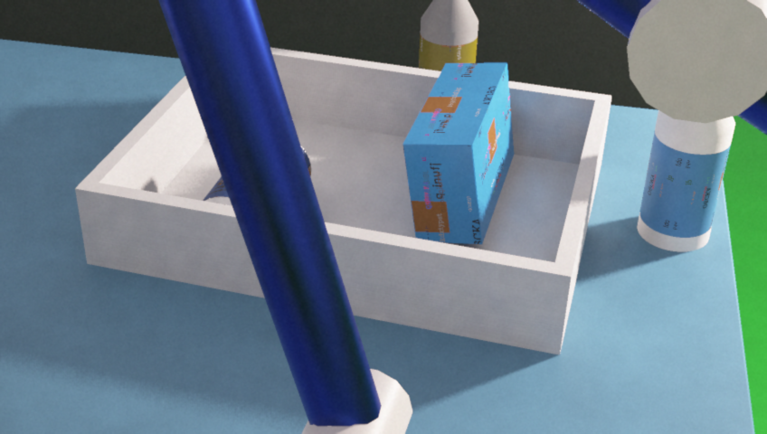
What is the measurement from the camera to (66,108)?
1144 millimetres

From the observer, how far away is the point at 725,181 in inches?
94.94

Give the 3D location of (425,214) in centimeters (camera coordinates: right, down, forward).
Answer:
(3.6, -0.2, 93.0)

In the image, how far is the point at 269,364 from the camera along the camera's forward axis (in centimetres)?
81.6

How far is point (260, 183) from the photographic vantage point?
0.496m

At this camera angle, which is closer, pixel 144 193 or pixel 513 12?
pixel 144 193

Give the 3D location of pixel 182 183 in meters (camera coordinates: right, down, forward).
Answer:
(-0.189, -0.032, 1.021)

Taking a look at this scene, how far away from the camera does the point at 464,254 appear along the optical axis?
2.661 feet

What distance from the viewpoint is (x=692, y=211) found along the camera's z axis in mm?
927

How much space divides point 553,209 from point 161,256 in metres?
0.357

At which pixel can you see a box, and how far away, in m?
(459, 153), 0.888 m

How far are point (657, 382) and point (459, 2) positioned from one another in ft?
1.490

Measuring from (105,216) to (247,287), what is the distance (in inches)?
5.08

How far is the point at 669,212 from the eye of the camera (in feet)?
3.060

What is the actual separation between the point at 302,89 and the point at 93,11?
1.907 ft

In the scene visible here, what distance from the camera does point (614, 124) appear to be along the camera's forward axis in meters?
1.142

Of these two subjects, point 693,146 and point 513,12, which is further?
point 513,12

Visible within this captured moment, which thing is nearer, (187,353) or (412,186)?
(187,353)
